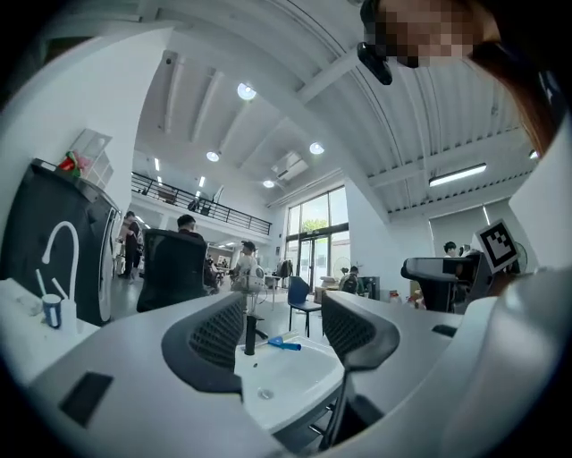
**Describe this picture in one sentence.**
A fisheye view from a gripper shows a white sink with a dark faucet and a blue tool on it, in a bright, high-ceilinged room with people, chairs and a balcony in the background.

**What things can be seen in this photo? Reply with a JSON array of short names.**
["white sink", "dark faucet", "blue tool", "white curved faucet", "cup", "black gripper fingers", "blue chair", "black office chair", "people", "black-and-white square marker", "ceiling lights", "balcony railing", "glass doors", "large black cabinet or appliance"]

**Depth of the faucet at (250, 336) from the viewer in metres? No need to be exact.**
approximately 0.5 m

